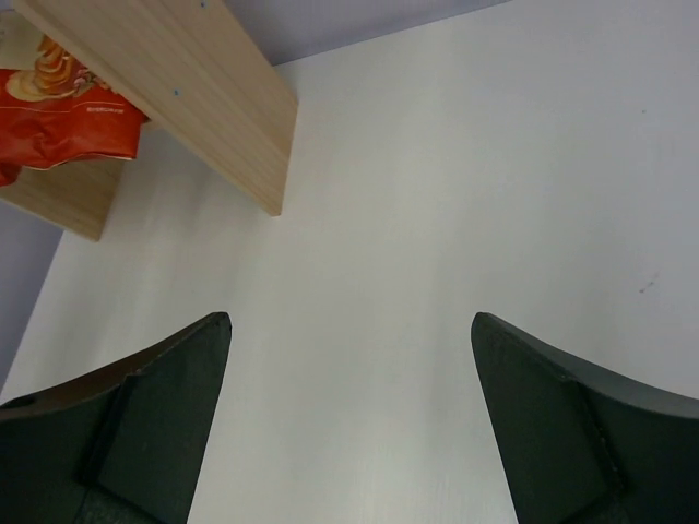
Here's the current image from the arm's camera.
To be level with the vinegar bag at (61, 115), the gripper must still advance 29cm.
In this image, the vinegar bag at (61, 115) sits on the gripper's left.
